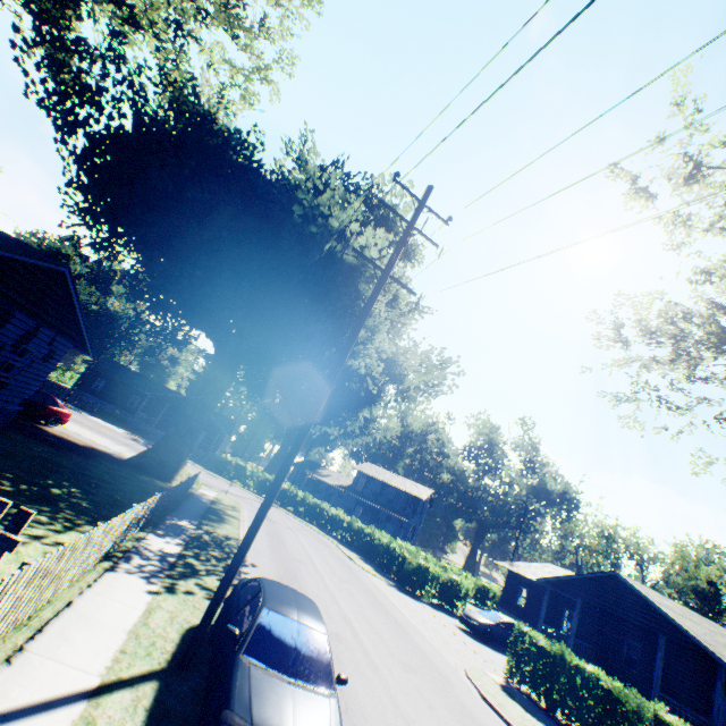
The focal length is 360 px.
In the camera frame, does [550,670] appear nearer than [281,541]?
Yes

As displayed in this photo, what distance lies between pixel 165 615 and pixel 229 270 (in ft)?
55.8

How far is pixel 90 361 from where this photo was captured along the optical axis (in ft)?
164

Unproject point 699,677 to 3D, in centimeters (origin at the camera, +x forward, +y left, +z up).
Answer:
(2027, -1878, -1757)

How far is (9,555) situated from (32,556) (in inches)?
16.4

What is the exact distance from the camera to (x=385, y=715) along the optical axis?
316 inches

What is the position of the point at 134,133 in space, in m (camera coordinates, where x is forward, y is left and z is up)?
(16.94, 10.67, 10.72)

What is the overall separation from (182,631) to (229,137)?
733 inches

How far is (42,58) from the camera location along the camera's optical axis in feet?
47.4

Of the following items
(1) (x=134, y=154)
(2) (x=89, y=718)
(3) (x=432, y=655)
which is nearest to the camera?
(2) (x=89, y=718)

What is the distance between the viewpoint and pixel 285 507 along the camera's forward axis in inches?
1524

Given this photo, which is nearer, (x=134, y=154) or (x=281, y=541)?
(x=134, y=154)

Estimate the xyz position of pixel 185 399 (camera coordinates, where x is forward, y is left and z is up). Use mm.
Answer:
(48125, 23536, -4888)

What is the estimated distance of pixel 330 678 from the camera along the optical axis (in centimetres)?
575

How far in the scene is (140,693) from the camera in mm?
5207

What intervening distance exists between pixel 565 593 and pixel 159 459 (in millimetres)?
29460

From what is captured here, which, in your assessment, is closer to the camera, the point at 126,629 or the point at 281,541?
the point at 126,629

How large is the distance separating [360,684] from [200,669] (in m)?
4.48

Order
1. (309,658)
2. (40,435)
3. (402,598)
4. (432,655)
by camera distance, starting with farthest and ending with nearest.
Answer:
1. (402,598)
2. (40,435)
3. (432,655)
4. (309,658)

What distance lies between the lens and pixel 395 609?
1798 cm

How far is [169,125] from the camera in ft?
57.7

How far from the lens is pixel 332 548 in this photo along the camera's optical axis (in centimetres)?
2780

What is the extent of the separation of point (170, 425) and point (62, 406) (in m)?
32.1
